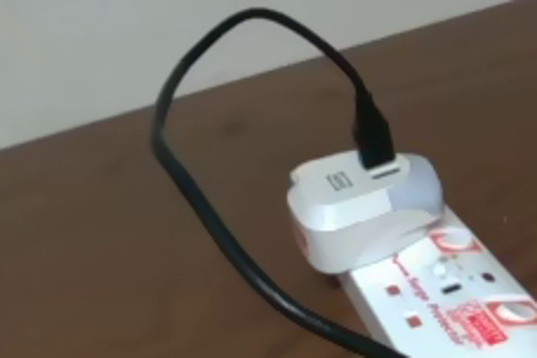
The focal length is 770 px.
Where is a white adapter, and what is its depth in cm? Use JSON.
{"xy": [361, 210], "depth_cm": 33.7}
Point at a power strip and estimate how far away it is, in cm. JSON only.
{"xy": [446, 307], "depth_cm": 31.4}
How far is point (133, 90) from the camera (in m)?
0.608
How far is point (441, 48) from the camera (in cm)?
58.6
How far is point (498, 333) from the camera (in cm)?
29.4
